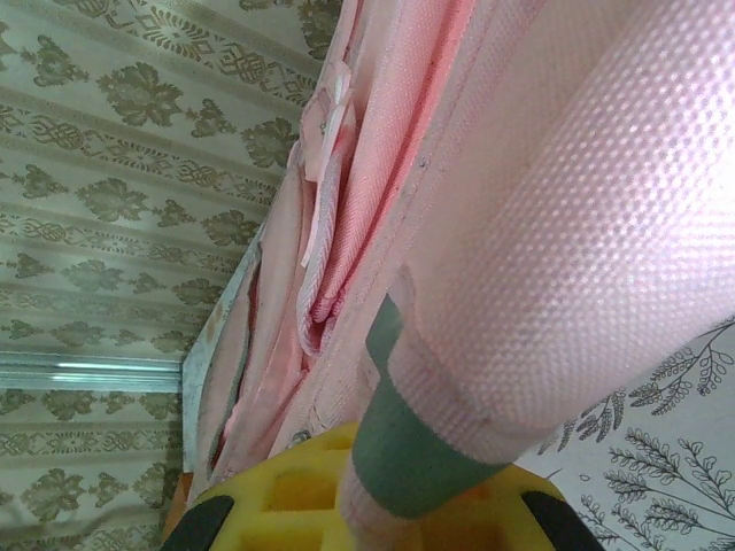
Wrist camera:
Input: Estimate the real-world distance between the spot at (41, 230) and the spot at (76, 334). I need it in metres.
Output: 0.221 metres
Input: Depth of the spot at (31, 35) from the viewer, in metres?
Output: 0.366 metres
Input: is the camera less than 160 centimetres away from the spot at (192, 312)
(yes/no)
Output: Yes
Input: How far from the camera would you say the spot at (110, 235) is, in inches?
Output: 21.5 inches
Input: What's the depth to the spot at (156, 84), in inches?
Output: 16.5 inches
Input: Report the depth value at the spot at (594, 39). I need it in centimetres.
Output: 4.1 centimetres
